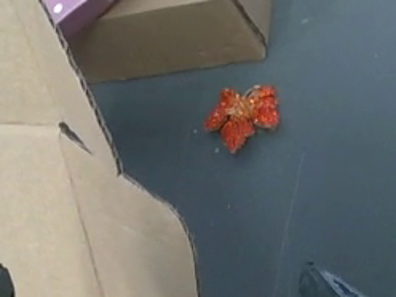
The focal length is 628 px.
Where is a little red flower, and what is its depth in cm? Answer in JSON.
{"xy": [243, 112], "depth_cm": 36.6}
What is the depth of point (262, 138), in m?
0.36
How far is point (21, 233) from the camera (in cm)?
20.8
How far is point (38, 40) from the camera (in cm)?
15.9
